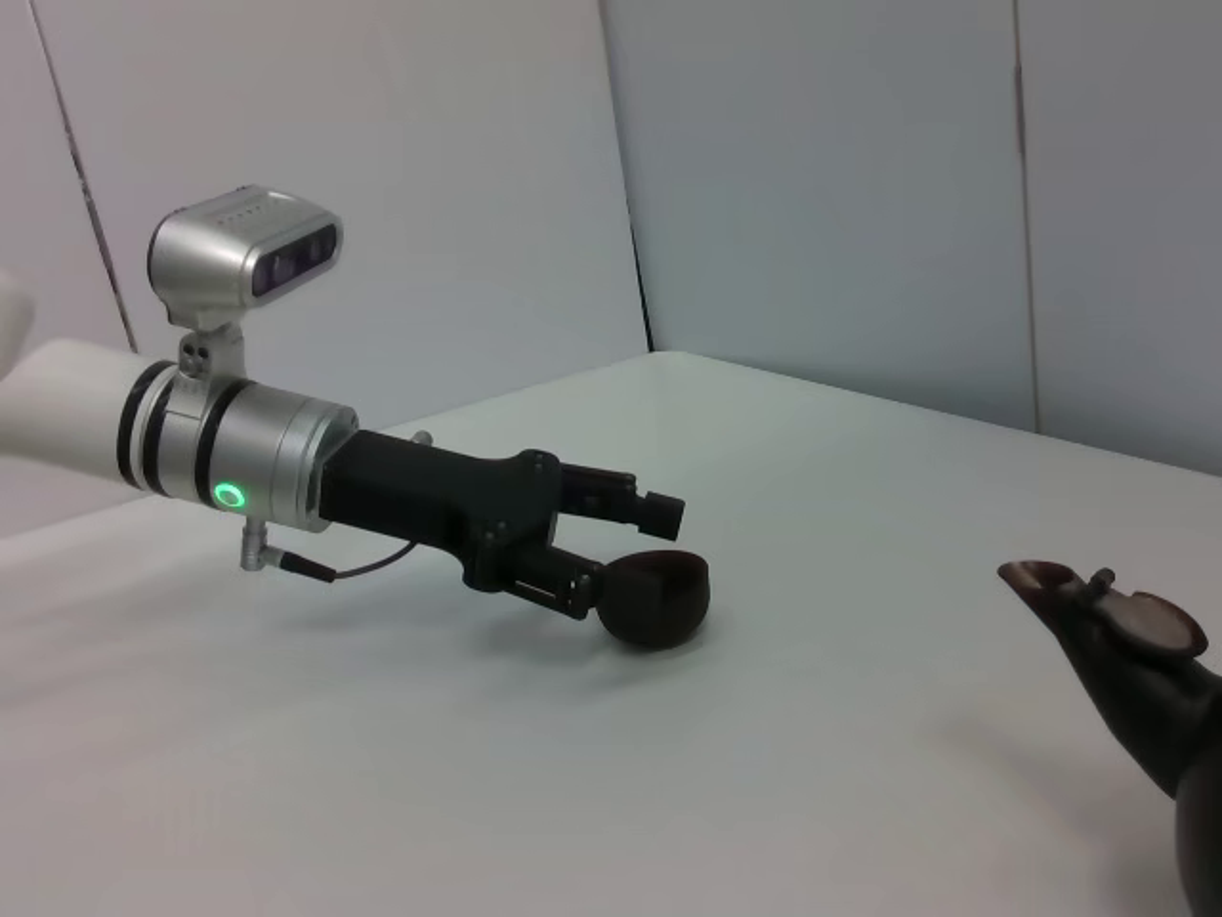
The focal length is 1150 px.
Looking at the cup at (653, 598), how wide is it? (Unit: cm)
4.8cm
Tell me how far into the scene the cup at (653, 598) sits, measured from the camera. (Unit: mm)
474mm
